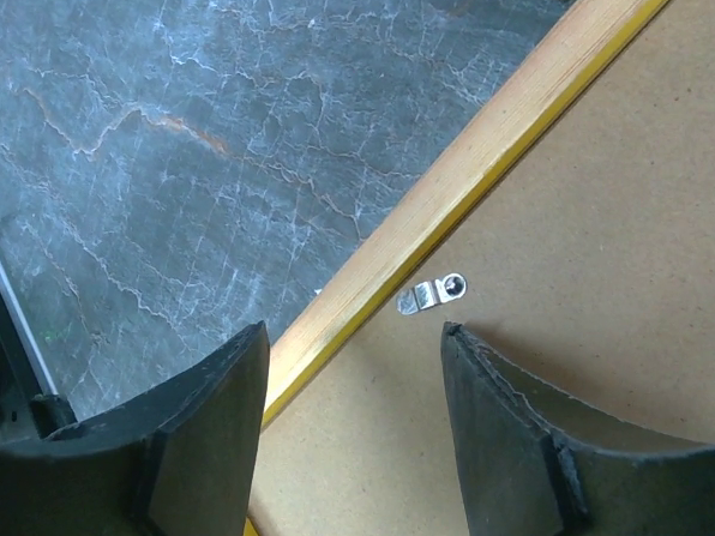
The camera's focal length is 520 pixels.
the small metal clip seen at (433, 294) depth (from camera)	15.8 cm
farthest of pixel (481, 270) and pixel (649, 150)	Pixel (481, 270)
pixel (409, 343) depth estimate	16.2 cm
